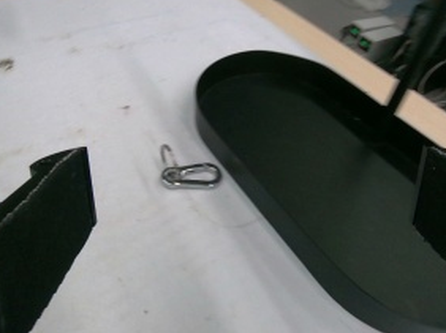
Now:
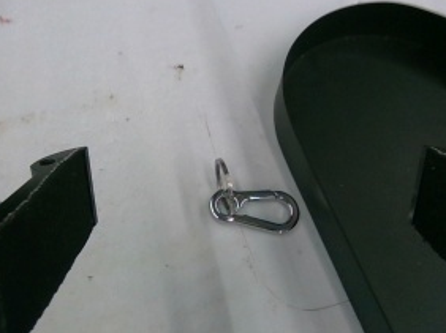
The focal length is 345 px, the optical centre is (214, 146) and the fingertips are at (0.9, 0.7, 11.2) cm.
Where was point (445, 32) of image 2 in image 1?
[293, 65]
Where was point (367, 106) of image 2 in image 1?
[256, 112]
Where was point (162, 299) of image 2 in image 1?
[138, 239]
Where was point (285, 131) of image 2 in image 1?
[206, 131]
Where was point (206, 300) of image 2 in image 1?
[169, 234]
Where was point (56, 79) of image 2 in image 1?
[35, 126]
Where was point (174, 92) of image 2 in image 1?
[124, 122]
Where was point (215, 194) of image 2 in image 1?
[164, 171]
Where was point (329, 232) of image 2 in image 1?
[246, 181]
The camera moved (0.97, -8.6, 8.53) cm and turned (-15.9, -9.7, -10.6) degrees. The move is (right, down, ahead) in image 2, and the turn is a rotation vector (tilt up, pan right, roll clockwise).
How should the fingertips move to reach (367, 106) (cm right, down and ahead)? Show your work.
In image 1: (256, 112)
Lens distortion: small
Without the rotation = (256, 112) rotated by (15.9, 9.7, 10.6) degrees = (338, 22)
Disparity in y = 22 - 106 = -84 px
Pixels from centre = 22 - 146 = -124 px
Depth = (focal length * move down - pixels from centre * move ahead) / disparity = (345 * (-8.6) - (-124) * 8.53) / (-84) = (-2967 - (-1057.72)) / (-84) = -1909.28 / (-84) = 22.7 cm
Right of the camera = (x - centre x) * depth / focal length = (367 - 214) * 22.7 / 345 = 10.1 cm
Down from the camera = (y - centre y) * depth / focal length = (106 - 146) * 22.7 / 345 = -2.6 cm
From the fingertips = (right, down, depth) - fingertips = (10.1, -2.6, 22.7) - (0.9, 0.7, 11.2) = (9.2, -3.3, 11.5) cm
If I closed now, would that point be between the fingertips? no
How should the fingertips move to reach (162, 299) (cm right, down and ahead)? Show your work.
In image 1: (138, 239)
Lens distortion: small
Without the rotation = (138, 239) rotated by (15.9, 9.7, 10.6) degrees = (193, 131)
Disparity in y = 131 - 299 = -168 px
Pixels from centre = 131 - 146 = -15 px
Depth = (focal length * move down - pixels from centre * move ahead) / disparity = (345 * (-8.6) - (-15) * 8.53) / (-168) = (-2967 - (-127.95)) / (-168) = -2839.05 / (-168) = 16.9 cm
Right of the camera = (x - centre x) * depth / focal length = (162 - 214) * 16.9 / 345 = -2.5 cm
Down from the camera = (y - centre y) * depth / focal length = (299 - 146) * 16.9 / 345 = 7.5 cm
From the fingertips = (right, down, depth) - fingertips = (-2.5, 7.5, 16.9) - (0.9, 0.7, 11.2) = (-3.4, 6.8, 5.7) cm
If I closed now, would that point be between the fingertips? no
